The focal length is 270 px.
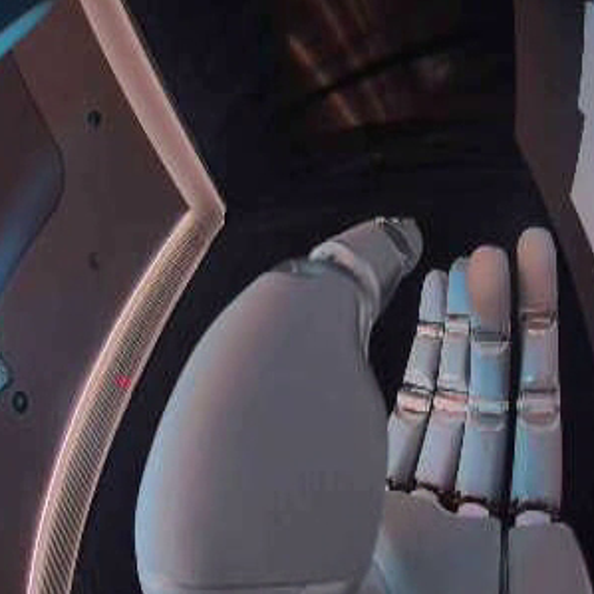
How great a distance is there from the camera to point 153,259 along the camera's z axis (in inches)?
60.02

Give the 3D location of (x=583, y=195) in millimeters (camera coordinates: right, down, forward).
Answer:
(359, -123, 206)

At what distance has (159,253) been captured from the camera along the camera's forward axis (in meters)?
1.546

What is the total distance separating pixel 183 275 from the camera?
161.2 cm

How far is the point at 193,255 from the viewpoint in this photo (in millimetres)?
1659

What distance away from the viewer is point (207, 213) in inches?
68.63

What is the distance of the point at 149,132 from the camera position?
4.822 feet

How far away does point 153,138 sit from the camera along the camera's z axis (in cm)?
148.8

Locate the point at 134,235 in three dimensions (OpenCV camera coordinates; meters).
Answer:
(-0.960, -0.298, 1.443)

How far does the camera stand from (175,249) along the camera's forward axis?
5.197ft

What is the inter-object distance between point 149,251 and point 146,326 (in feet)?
1.157

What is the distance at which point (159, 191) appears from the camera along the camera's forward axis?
154.2cm

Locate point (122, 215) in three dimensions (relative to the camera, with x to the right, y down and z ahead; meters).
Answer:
(-1.019, -0.385, 1.393)
